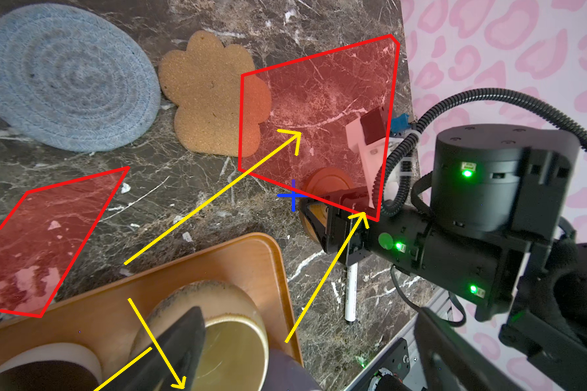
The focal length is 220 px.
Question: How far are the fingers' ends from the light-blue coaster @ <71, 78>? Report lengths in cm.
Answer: 24.9 cm.

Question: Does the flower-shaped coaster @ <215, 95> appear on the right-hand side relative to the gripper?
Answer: No.

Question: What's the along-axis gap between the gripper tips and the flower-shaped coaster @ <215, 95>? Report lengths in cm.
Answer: 20.0 cm.

